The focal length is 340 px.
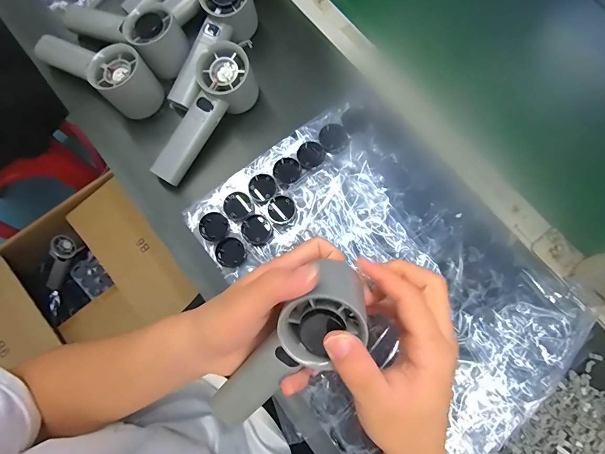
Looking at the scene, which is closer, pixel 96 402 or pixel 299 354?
pixel 299 354

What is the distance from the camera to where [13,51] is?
2.088 ft

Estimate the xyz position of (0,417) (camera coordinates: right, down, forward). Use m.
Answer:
(-0.233, 0.147, 0.266)

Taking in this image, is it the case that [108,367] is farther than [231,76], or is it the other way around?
[231,76]

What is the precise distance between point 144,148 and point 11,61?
48.5cm

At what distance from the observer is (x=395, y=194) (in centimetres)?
37.6

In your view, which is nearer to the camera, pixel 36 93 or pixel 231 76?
pixel 231 76

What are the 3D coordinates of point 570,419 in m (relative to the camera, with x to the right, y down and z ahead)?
(0.246, 0.176, 0.316)

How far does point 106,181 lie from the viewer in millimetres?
826

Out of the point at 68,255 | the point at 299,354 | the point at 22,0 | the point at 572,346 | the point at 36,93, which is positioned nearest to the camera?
the point at 299,354

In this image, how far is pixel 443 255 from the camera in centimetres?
35.8

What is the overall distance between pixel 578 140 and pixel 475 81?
0.270m

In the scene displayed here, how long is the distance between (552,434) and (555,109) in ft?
2.483

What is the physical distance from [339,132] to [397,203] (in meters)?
0.099

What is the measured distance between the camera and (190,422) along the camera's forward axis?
396 mm

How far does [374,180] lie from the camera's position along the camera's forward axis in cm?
37.5

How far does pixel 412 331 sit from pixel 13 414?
31.8cm

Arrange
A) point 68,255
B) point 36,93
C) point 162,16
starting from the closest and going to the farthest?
point 162,16 < point 36,93 < point 68,255

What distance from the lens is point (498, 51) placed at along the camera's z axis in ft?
2.677

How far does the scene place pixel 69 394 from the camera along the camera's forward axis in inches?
11.62

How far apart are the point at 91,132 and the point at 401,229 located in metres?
0.398

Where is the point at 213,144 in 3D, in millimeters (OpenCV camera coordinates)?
(-106, -97, 408)

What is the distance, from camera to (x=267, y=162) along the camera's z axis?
379 millimetres
